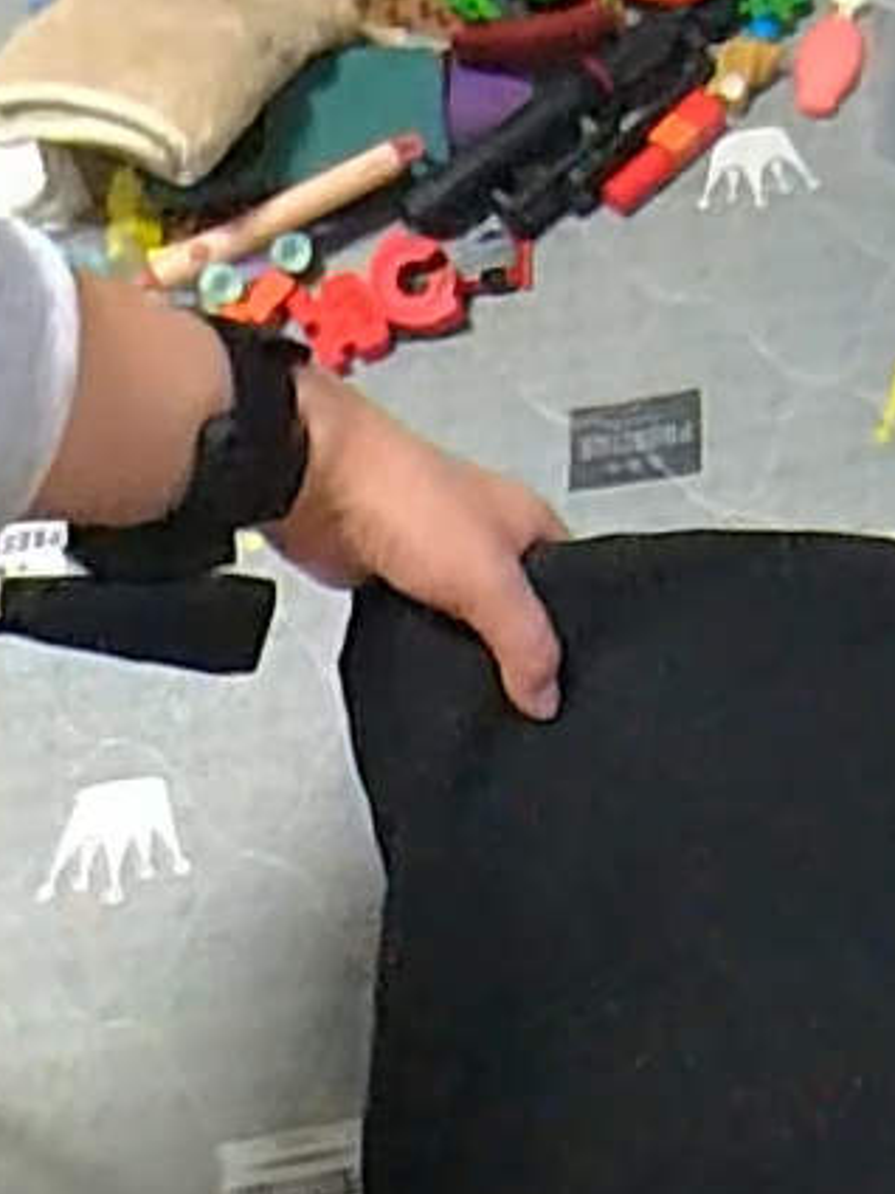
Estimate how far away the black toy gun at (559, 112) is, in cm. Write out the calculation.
Edge pixels: (431, 238), (700, 13)
True span ≈ 19.4 cm
Span in the image = √((700 − 431)² + (238 − 13)²) = 351 px
Focal length ≈ 1600 px
Distance from the camera = focal length × true span / span in the image = 1600 × 19.4 / 351 = 88.4 cm
